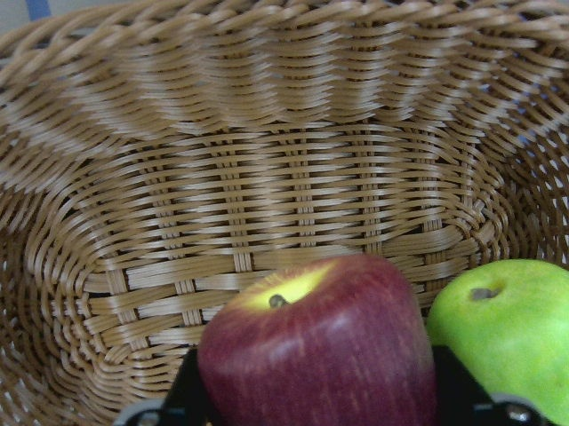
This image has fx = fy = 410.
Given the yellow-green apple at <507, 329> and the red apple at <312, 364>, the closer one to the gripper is the red apple.
